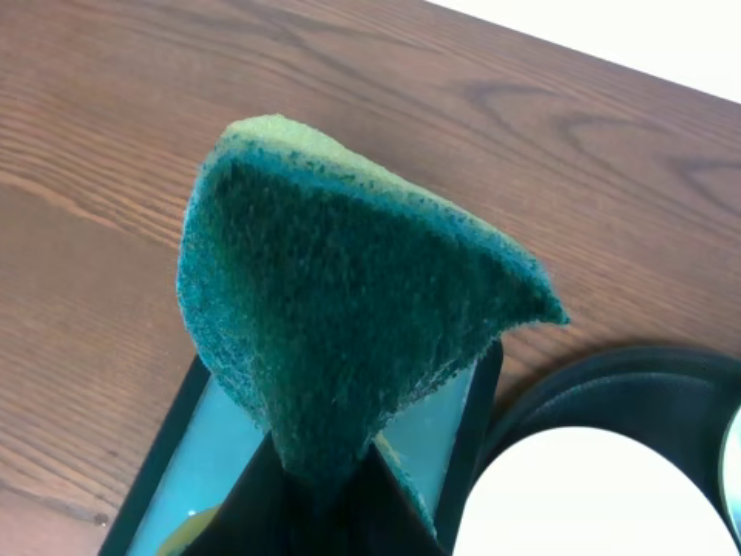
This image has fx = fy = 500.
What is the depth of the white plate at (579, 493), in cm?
33.0
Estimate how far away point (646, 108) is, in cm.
46.9
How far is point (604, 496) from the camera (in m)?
0.33
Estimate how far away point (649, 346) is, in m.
0.38
